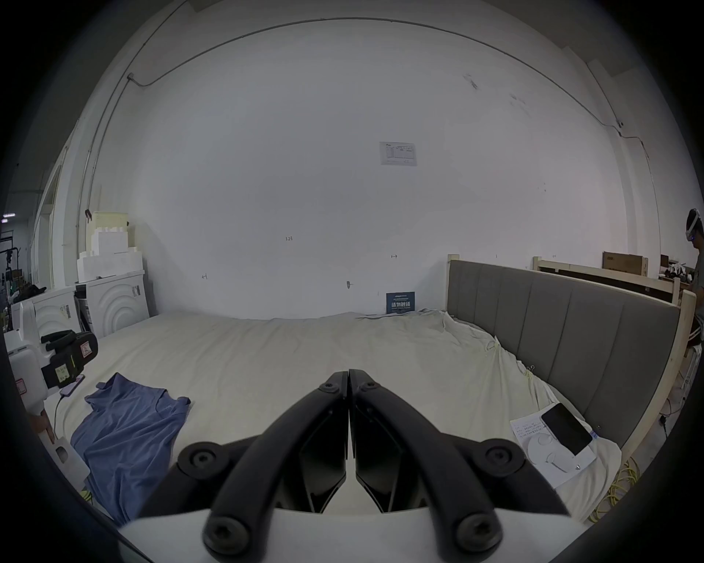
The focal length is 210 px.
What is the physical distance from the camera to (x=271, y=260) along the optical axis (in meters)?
1.19

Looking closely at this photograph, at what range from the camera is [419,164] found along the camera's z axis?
1.11 m

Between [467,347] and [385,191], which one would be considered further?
[385,191]

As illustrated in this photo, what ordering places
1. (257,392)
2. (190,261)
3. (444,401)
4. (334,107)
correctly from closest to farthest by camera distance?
(444,401) → (257,392) → (334,107) → (190,261)

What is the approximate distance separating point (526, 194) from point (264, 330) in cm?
200.4

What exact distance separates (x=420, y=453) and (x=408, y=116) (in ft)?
5.11

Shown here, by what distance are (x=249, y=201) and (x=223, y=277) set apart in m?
0.51

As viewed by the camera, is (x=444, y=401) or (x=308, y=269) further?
(x=308, y=269)

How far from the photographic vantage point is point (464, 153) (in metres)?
1.10

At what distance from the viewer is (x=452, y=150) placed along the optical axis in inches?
43.03

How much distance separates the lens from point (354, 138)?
1080mm

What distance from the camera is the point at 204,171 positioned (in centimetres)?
107.7

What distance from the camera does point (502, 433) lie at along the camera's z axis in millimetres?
288

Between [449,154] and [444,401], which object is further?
[449,154]

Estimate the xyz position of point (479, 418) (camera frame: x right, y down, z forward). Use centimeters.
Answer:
(28.6, 30.8, 34.7)

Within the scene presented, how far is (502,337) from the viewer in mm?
605

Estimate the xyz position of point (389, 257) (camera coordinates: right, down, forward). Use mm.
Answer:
(220, -147, 1199)

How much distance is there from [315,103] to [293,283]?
1196 mm

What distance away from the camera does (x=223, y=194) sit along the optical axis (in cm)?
111.3

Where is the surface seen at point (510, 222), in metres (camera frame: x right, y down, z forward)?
(1.133, -0.426, 1.171)

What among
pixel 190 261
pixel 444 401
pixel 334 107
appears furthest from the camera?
pixel 190 261

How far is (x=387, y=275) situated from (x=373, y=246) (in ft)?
0.63

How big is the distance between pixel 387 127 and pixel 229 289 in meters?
1.45
